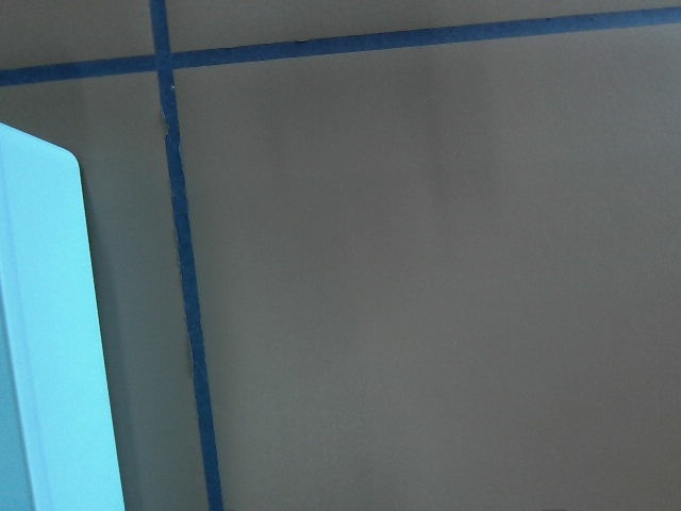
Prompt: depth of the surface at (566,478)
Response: 343 millimetres

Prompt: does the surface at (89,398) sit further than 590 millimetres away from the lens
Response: No

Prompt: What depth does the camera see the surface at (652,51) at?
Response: 321 millimetres

